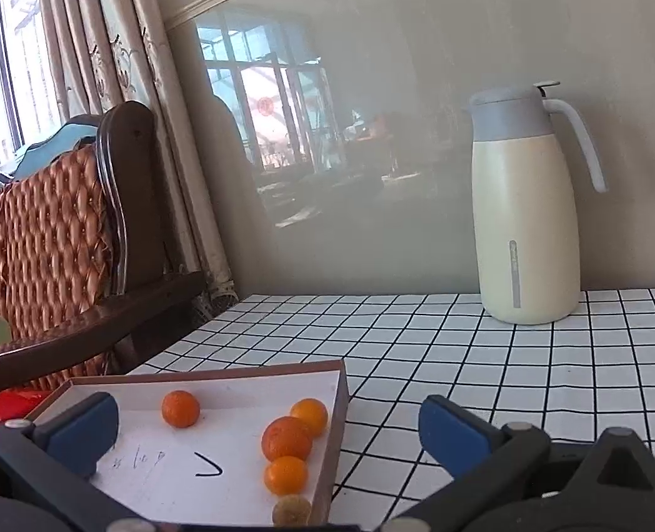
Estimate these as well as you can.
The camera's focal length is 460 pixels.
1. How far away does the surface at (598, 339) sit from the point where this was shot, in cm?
Relative to the camera, the surface at (598, 339) sits at a depth of 44.5 centimeters.
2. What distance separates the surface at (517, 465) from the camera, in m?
The camera sees the surface at (517, 465) at a depth of 0.074 meters.
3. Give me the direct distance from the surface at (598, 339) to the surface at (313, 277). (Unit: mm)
The estimated distance from the surface at (313, 277) to the surface at (598, 339) is 491 millimeters.
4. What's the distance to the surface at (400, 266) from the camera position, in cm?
In this image, the depth of the surface at (400, 266) is roughly 72.4 centimeters.
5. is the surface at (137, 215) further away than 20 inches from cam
Yes.
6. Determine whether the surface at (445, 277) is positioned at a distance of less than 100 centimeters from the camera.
Yes.
